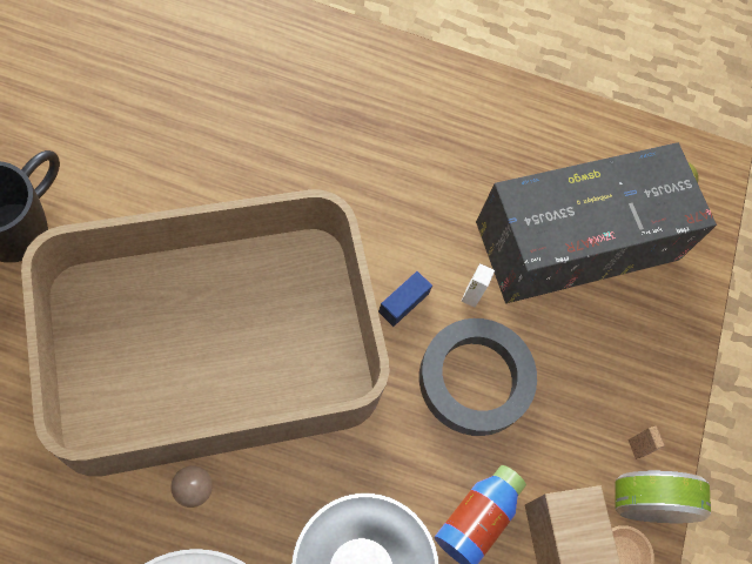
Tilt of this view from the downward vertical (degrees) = 22
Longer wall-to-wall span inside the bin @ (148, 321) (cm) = 30
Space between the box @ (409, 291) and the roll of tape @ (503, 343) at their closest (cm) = 4
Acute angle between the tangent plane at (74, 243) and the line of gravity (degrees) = 0
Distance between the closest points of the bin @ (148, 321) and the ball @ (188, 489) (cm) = 1
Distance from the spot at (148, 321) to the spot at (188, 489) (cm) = 18
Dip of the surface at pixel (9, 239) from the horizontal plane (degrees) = 89
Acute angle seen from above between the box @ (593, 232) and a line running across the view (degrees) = 16
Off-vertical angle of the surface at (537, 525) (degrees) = 0
